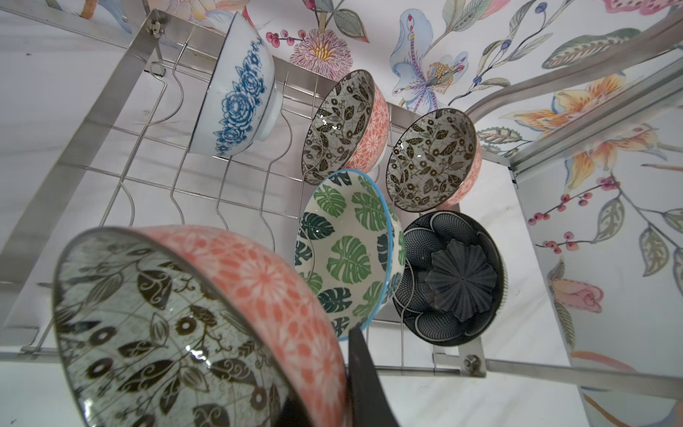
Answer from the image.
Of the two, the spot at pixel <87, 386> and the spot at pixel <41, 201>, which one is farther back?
the spot at pixel <41, 201>

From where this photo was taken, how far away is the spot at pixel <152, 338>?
0.115 m

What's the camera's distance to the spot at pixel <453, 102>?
0.440 m

